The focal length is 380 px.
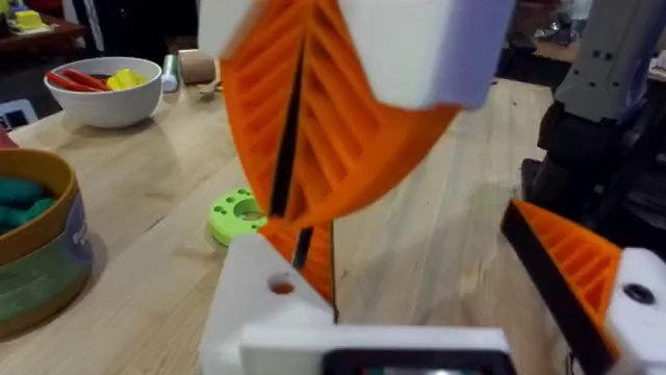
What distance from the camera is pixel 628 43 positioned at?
33.2 centimetres

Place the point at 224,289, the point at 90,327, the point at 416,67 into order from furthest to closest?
the point at 90,327 > the point at 224,289 > the point at 416,67

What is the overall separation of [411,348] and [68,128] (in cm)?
63.5

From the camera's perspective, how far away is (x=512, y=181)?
528 millimetres

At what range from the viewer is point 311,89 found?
119mm

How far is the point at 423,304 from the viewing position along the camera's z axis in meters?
0.349

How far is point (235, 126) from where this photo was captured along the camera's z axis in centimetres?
14.6

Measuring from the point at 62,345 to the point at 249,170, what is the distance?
262mm

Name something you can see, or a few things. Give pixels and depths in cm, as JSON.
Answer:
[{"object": "holder", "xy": [220, 220], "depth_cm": 38.9}]

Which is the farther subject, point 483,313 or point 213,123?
point 213,123

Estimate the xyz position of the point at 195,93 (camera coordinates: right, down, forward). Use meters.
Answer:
(-0.247, -0.180, 0.695)

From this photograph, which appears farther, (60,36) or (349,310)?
(60,36)

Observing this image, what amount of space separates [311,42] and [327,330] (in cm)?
8.4

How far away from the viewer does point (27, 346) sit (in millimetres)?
291

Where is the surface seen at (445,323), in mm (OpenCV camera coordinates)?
(102, 116, 334)

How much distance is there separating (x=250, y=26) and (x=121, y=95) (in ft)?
1.514

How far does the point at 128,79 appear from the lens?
1.879ft

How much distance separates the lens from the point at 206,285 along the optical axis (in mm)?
349
